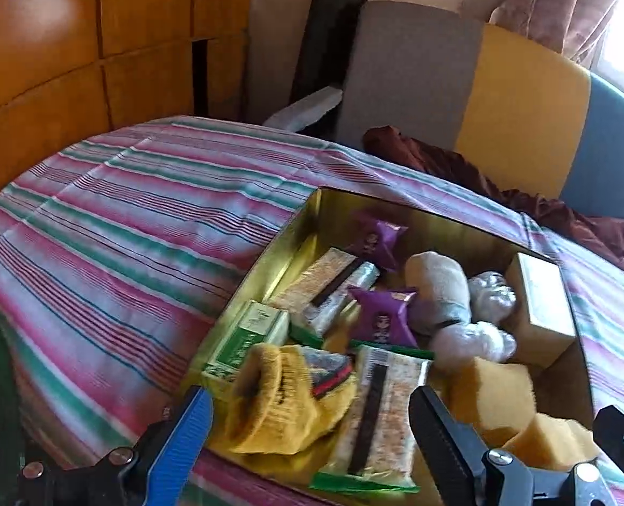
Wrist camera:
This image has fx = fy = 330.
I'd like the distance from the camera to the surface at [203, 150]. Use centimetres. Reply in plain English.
The surface at [203, 150] has a depth from the camera of 50.7 cm.
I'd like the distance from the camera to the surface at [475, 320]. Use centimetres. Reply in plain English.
The surface at [475, 320] has a depth from the camera of 26.0 cm.
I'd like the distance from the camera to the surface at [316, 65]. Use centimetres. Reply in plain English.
The surface at [316, 65] has a depth from the camera of 98.9 cm.
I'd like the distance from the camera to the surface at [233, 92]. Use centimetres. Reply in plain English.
The surface at [233, 92] has a depth from the camera of 120.3 cm.
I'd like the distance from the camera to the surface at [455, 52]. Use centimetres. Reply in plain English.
The surface at [455, 52] has a depth from the camera of 77.9 cm.
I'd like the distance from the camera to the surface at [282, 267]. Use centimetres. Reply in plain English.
The surface at [282, 267] has a depth from the camera of 29.7 cm.
